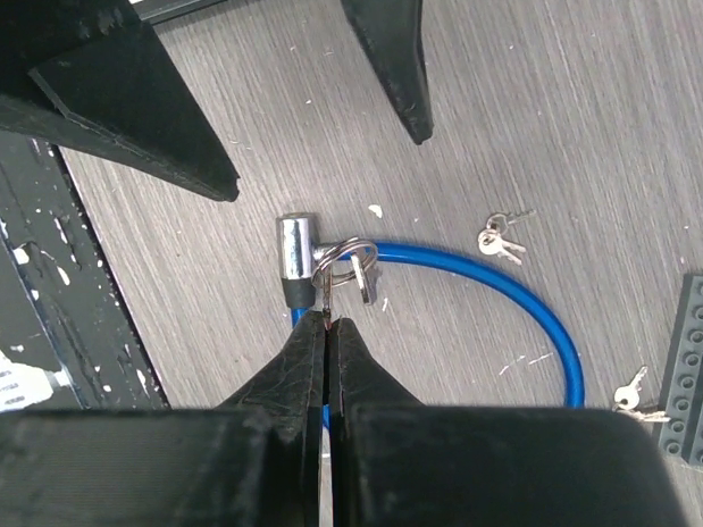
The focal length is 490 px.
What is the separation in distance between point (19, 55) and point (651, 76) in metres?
0.338

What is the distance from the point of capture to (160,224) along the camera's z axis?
338 millimetres

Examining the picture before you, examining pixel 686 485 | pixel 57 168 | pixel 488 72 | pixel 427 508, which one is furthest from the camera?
pixel 686 485

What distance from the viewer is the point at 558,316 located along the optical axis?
0.339 metres

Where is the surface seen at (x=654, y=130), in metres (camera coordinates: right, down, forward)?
(0.192, -0.085, 0.315)

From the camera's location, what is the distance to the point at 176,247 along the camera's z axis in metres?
0.340

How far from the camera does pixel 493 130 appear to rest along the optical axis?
12.53 inches

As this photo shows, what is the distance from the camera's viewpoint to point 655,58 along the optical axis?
1.007 feet

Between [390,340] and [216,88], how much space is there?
20.6 centimetres

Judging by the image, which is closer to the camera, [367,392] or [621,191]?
[367,392]

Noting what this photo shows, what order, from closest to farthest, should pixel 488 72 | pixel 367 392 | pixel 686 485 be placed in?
1. pixel 367 392
2. pixel 488 72
3. pixel 686 485

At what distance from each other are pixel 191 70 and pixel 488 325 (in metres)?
0.263

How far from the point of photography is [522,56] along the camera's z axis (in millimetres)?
310

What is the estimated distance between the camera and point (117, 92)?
127 mm

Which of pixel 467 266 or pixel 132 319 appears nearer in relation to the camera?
pixel 467 266

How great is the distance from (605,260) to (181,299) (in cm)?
29.3

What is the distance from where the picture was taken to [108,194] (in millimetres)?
335

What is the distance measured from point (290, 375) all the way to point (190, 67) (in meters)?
0.286

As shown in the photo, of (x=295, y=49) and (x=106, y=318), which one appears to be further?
(x=106, y=318)

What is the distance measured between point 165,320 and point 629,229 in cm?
32.5

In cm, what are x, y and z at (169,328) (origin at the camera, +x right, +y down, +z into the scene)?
(-13.2, 4.7, 35.1)

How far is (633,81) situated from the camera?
31.0cm

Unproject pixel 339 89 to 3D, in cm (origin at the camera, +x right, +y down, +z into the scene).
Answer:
(-0.8, -11.2, 31.7)
